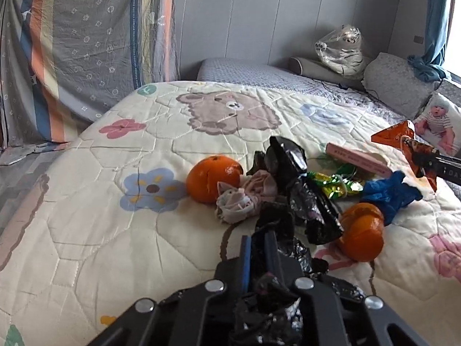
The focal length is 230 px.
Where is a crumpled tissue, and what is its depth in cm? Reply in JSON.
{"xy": [243, 199], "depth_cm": 19.9}
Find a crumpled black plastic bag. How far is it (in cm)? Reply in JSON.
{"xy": [274, 333], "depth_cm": 5.8}
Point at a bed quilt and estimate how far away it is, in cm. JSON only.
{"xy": [91, 230], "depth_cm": 16.9}
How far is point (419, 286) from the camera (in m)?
0.166
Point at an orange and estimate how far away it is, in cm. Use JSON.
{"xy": [214, 177], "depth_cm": 21.9}
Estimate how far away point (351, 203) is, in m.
0.262
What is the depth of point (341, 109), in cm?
54.7
